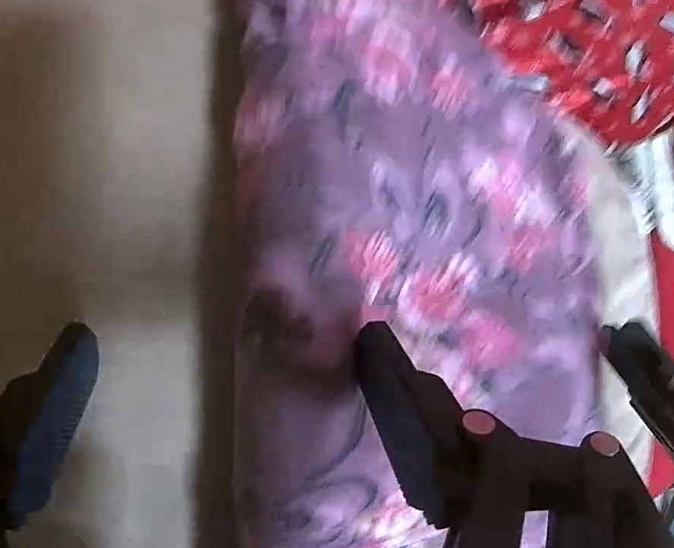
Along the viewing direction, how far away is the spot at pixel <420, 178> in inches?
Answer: 6.2
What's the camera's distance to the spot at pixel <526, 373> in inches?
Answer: 7.1
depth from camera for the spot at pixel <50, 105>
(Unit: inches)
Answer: 4.9
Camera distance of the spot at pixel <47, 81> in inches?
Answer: 4.9
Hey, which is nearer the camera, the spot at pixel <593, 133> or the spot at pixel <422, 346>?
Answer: spot at pixel <422, 346>
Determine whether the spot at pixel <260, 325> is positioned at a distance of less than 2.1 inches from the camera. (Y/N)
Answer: N
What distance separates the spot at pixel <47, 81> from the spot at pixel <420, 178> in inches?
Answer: 5.2
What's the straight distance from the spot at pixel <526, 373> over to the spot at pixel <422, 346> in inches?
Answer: 2.5
